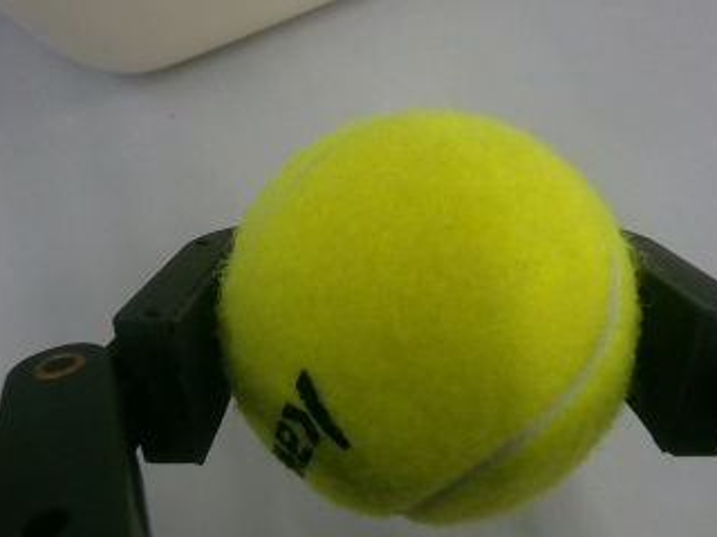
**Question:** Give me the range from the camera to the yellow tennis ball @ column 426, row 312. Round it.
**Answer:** Roughly 6 cm.

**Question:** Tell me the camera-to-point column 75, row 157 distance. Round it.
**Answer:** Roughly 16 cm.

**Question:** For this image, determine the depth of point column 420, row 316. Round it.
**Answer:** Roughly 6 cm.

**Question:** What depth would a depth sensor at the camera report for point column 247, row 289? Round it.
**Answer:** Roughly 8 cm.

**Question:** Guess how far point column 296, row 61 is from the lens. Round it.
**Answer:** Roughly 16 cm.

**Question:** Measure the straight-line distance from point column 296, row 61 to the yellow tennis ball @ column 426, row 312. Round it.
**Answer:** Roughly 12 cm.

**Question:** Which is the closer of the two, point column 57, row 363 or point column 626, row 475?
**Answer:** Point column 57, row 363.

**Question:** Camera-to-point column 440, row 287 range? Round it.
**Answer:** Roughly 6 cm.

